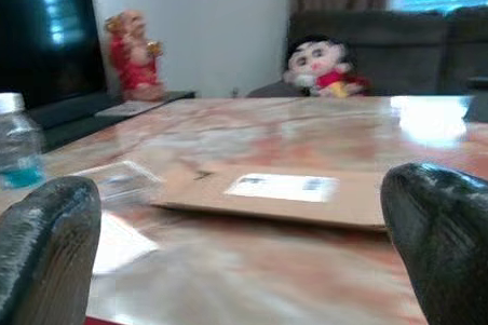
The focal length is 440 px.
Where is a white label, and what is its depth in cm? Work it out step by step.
Pixel: (313, 189)
Endpoints: (233, 184), (335, 190)
Size in pixels = √((335 - 233)² + (190 - 184)²) = 102 px
True size ≈ 10.5 cm
Distance from the camera = focal length × true size / size in pixels = 440 × 10.5 / 102 = 45.3 cm
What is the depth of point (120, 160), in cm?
65.1
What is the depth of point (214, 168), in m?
0.537
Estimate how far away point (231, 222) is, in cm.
41.6
